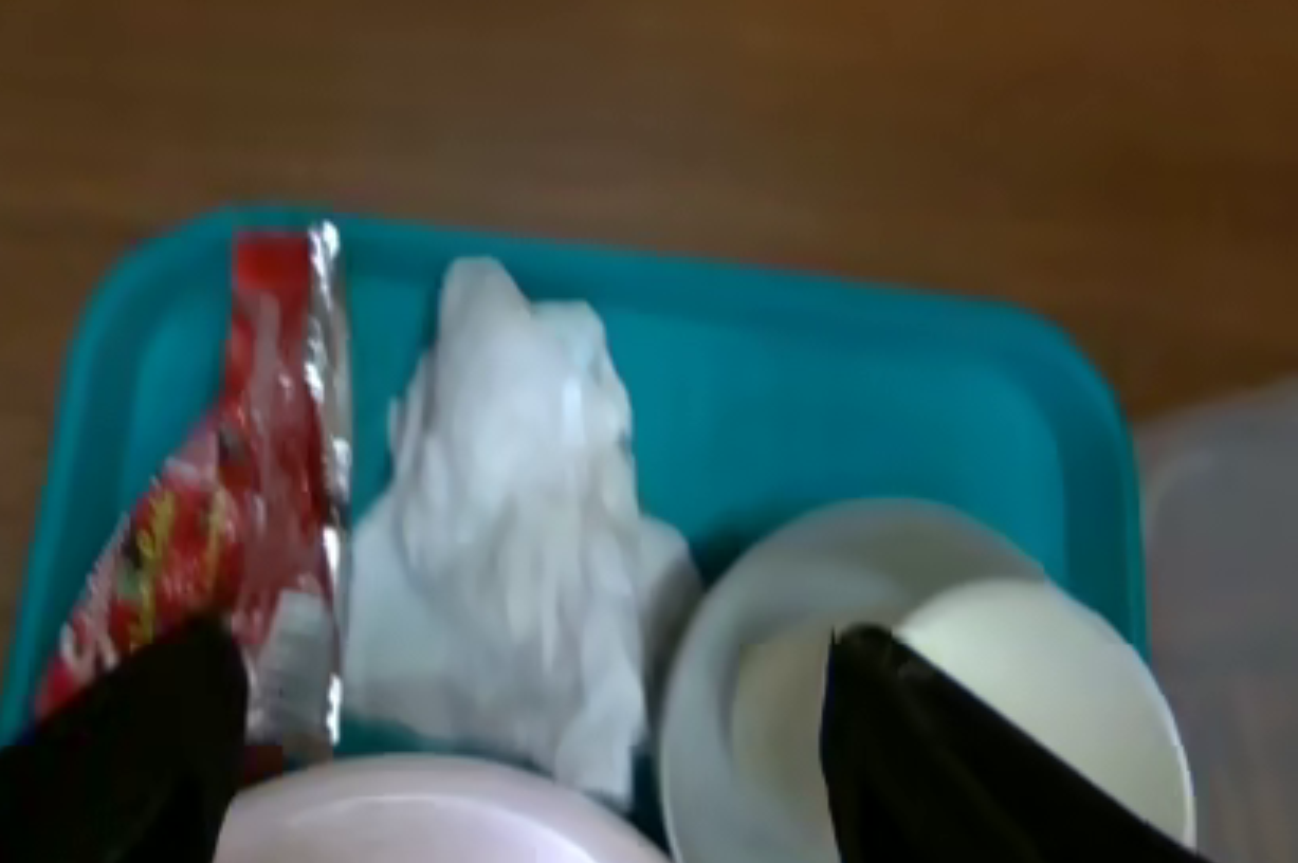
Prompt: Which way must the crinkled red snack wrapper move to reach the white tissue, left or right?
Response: right

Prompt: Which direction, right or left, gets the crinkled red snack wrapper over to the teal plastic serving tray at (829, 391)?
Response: right

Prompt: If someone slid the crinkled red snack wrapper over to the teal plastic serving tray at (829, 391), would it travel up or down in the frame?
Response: up

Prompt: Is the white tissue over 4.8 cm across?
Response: yep

